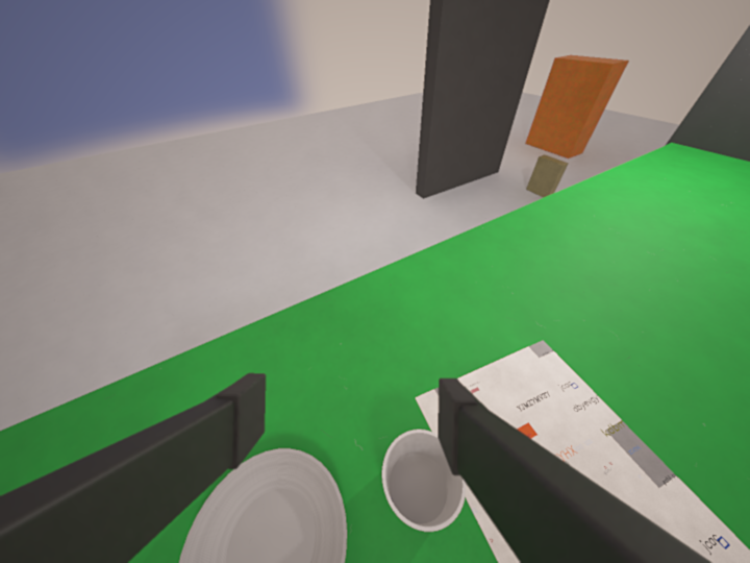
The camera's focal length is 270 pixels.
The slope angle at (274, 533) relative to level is 0 degrees.
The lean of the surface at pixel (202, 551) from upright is 57 degrees.
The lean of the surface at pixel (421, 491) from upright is 90 degrees.
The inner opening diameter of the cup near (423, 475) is 0.067 m.
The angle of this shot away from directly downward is 44 degrees.
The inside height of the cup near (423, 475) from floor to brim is 0.061 m.
